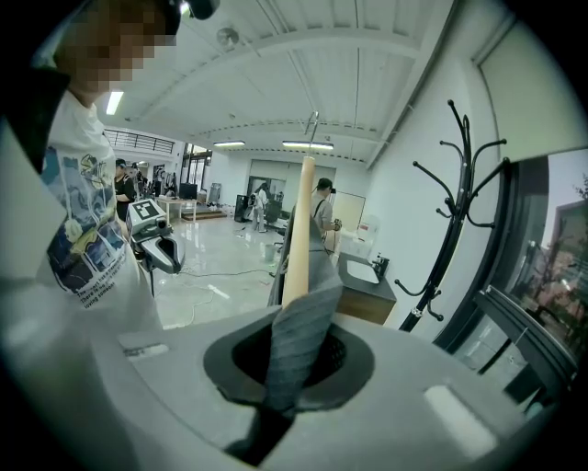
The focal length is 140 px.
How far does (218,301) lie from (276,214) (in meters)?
3.818

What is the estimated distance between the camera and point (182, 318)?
1.006 m

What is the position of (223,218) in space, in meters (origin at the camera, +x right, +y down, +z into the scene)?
(-2.758, -0.638, 4.988)

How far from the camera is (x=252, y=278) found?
198.1cm

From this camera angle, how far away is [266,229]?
4673 millimetres

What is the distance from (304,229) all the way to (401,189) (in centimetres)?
188.7

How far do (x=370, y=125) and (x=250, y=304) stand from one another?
346.0cm

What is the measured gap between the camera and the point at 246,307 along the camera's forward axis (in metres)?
1.422

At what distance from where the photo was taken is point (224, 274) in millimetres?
1886

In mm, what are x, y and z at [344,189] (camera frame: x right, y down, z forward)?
(1497, -1408, 4002)

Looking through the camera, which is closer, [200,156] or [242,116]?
[242,116]

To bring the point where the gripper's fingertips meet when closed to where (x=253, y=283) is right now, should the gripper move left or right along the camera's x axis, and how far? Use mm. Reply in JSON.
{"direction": "left", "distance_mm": 590}

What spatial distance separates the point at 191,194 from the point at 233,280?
3.414 metres

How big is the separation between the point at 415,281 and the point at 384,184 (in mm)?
2029

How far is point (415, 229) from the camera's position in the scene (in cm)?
91.0

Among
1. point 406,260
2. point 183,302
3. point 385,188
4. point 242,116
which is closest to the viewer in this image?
point 406,260

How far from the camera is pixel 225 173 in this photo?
5034 mm

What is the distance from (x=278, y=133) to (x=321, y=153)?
1611mm

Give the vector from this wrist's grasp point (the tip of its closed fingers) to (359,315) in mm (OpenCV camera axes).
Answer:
(508, 576, 826)

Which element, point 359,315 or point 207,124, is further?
point 207,124

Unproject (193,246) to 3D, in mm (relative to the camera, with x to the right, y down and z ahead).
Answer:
(-2038, 222, 2412)

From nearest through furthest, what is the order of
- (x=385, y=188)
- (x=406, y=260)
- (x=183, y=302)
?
(x=406, y=260) → (x=183, y=302) → (x=385, y=188)

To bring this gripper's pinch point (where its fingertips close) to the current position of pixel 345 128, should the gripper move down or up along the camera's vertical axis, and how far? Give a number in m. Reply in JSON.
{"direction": "up", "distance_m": 2.214}

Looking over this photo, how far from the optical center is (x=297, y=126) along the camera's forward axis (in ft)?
8.515

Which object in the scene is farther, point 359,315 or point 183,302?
point 183,302

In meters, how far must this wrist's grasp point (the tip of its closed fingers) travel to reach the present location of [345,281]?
1.018

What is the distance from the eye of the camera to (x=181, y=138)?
3231 mm
